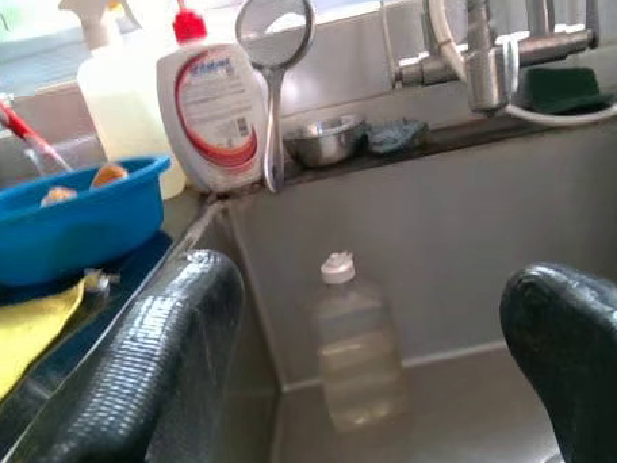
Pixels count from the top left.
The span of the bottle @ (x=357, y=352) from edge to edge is 72 millimetres.
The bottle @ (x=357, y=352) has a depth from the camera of 492 millimetres.
